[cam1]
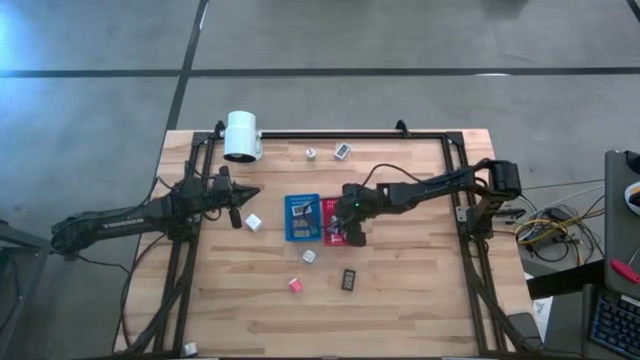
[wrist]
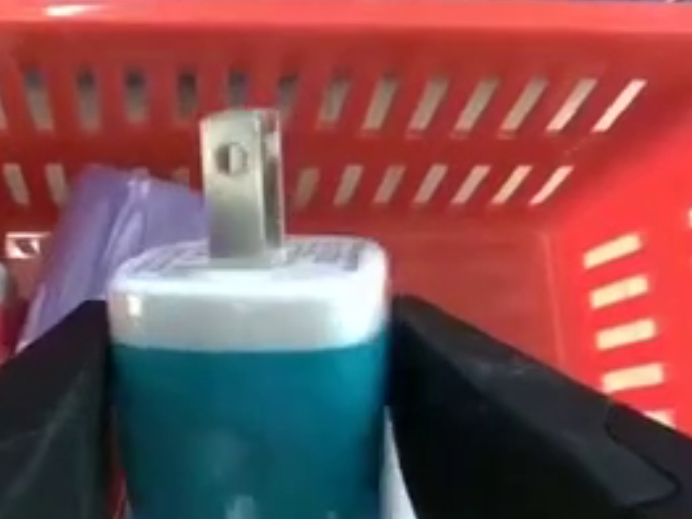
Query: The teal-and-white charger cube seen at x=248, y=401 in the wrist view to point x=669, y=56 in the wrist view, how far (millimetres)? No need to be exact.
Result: 78 mm
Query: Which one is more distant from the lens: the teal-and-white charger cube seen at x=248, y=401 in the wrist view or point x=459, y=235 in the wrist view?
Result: point x=459, y=235 in the wrist view
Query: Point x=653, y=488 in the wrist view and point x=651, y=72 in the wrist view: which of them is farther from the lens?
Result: point x=651, y=72 in the wrist view
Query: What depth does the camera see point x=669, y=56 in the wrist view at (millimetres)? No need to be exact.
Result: 125 mm
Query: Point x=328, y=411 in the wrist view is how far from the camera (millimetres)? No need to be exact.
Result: 90 mm
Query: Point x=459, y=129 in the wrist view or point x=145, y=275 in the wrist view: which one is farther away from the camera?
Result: point x=459, y=129 in the wrist view
